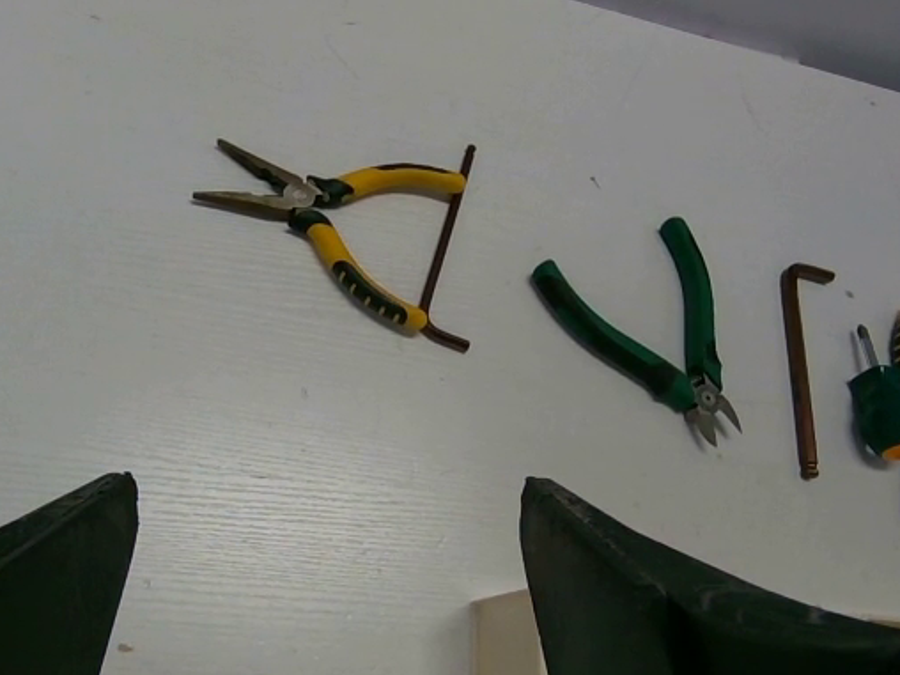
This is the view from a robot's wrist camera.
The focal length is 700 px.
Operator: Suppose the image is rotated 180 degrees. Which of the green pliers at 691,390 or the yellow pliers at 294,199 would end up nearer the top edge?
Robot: The green pliers.
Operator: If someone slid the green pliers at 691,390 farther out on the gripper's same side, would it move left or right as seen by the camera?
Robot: Right.
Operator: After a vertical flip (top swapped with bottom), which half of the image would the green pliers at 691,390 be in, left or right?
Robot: Right.
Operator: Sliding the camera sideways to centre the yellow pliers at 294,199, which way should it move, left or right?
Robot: Left.
